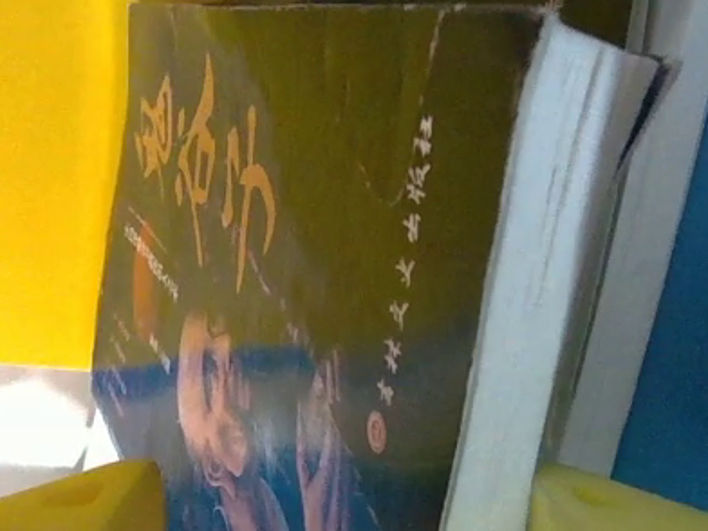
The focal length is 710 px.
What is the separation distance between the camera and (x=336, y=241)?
0.109 m

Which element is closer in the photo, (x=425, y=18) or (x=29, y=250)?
(x=425, y=18)

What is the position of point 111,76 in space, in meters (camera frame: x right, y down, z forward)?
(-0.093, -0.072, 0.264)

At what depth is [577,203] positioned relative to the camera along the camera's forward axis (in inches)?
3.11

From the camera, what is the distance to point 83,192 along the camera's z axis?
266mm

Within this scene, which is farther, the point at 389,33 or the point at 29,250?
the point at 29,250

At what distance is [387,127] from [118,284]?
0.173 meters

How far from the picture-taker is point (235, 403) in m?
0.143

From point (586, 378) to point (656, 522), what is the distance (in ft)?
0.119

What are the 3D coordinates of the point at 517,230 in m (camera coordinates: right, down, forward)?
(0.018, -0.004, 0.078)

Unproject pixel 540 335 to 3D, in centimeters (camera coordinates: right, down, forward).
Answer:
(2.1, 0.8, 8.1)

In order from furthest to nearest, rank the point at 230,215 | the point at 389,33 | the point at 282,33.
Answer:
the point at 230,215, the point at 282,33, the point at 389,33

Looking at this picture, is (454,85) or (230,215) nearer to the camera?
(454,85)

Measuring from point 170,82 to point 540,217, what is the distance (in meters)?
0.147

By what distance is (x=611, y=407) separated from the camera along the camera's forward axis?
0.115 meters

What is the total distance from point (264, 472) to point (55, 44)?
196 mm

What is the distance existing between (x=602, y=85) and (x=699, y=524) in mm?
47

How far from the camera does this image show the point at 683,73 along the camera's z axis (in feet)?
0.347

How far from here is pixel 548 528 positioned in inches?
3.11

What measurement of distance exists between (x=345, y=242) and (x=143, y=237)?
0.416 feet

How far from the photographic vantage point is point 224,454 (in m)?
0.147

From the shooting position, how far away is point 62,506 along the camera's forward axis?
0.077 meters

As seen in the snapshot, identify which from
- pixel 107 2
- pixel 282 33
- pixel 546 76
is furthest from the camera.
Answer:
pixel 107 2
